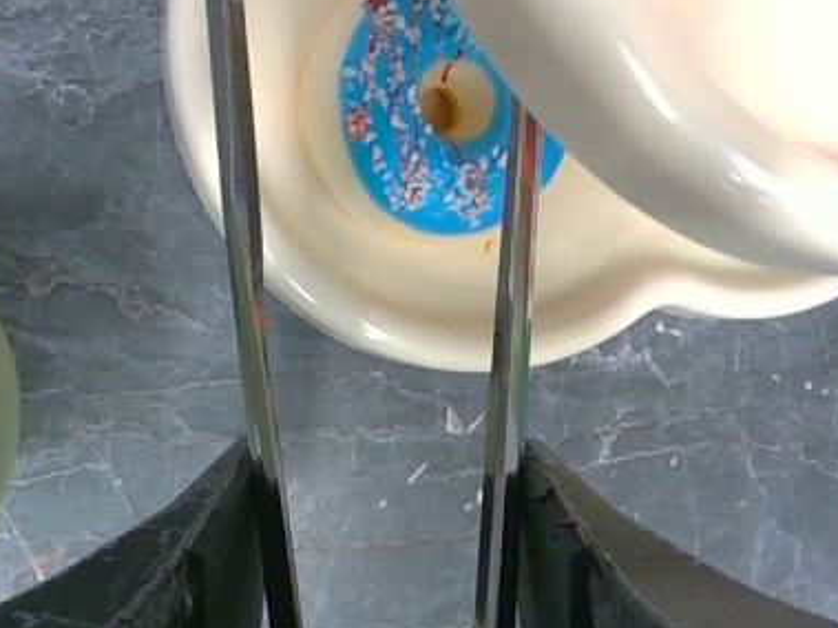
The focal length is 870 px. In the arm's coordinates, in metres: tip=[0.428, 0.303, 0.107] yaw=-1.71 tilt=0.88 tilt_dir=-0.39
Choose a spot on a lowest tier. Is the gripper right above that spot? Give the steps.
Lowest tier: pixel (361, 299)
Spot straight below the gripper: (295, 408)
Offset right in the image ≈ 0.015 m
Offset up in the image ≈ 0.028 m
Image right, in the arm's axes = (cos(yaw), sin(yaw)) = (cos(-1.71), sin(-1.71)) = (-0.139, -0.990)
Image up, in the arm's axes = (-sin(yaw), cos(yaw)) = (0.990, -0.139)
Move = offset right * image right + offset up * image up = 0.015 * (-0.139, -0.990) + 0.028 * (0.990, -0.139) = (0.026, -0.019) m
New position = tip + move = (0.428, 0.303) + (0.026, -0.019) = (0.454, 0.284) m
Length of the move = sqrt(0.026^2 + (-0.019)^2) = 0.032 m
Lined up (within 0.02 m)? 0.032 >= 0.02, so no
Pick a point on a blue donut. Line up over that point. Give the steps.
Blue donut: pixel (427, 100)
Spot straight below the gripper: (295, 408)
Offset right in the image ≈ 0.027 m
Offset up in the image ≈ 0.075 m
Image right, in the arm's axes = (cos(yaw), sin(yaw)) = (cos(-1.71), sin(-1.71)) = (-0.139, -0.990)
Image up, in the arm's axes = (-sin(yaw), cos(yaw)) = (0.990, -0.139)
Move = offset right * image right + offset up * image up = 0.027 * (-0.139, -0.990) + 0.075 * (0.990, -0.139) = (0.070, -0.037) m
New position = tip + move = (0.428, 0.303) + (0.070, -0.037) = (0.498, 0.266) m
Length of the move = sqrt(0.070^2 + (-0.037)^2) = 0.079 m
Lined up to begin with (within 0.02 m)? 0.079 >= 0.02, so no
